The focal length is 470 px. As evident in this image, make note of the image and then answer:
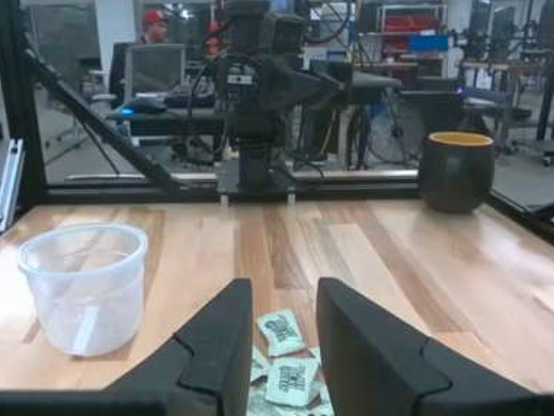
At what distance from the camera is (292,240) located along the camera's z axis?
0.623m

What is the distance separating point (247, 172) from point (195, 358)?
695 millimetres

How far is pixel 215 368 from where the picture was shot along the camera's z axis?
64mm

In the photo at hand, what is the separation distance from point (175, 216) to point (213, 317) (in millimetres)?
646

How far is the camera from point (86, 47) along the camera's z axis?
3.955 metres

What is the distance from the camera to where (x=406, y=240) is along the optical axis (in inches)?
24.76

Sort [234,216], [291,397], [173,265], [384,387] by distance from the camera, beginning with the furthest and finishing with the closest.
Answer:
[234,216] > [173,265] > [291,397] > [384,387]

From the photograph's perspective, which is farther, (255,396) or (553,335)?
(553,335)

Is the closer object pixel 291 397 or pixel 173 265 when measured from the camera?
pixel 291 397

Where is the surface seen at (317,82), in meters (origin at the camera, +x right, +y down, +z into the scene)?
(0.044, -0.138, 0.529)

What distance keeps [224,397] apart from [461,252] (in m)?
0.583

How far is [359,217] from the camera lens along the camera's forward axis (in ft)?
2.344

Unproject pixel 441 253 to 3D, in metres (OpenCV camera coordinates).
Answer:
(0.198, 0.056, 0.589)

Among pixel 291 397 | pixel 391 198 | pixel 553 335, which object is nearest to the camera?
pixel 291 397

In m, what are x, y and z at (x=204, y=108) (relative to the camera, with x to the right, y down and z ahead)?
(-0.209, -0.283, 1.341)

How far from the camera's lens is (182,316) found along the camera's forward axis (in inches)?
17.28

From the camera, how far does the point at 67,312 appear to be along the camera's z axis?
1.157ft

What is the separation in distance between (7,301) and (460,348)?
42.6cm

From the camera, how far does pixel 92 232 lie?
0.422 meters

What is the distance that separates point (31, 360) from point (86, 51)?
4.139m

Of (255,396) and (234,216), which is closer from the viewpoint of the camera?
(255,396)

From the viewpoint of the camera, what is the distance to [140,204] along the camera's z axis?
2.477 ft

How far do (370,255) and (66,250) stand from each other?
34.7 cm
